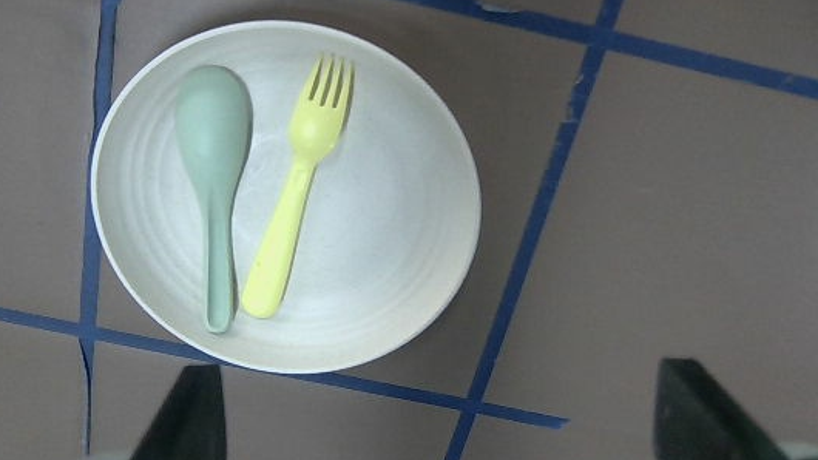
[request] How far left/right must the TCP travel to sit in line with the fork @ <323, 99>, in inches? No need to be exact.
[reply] Left: 2 in
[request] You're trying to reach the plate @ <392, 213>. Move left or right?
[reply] Left
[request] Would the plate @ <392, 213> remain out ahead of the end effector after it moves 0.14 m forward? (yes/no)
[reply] Yes
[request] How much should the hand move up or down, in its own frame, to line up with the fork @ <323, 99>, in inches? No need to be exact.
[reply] Up: 2 in
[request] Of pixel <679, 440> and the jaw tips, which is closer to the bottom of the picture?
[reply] Pixel <679, 440>
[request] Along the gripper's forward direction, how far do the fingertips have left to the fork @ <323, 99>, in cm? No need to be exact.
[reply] 22 cm
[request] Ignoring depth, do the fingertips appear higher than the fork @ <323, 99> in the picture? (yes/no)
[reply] No
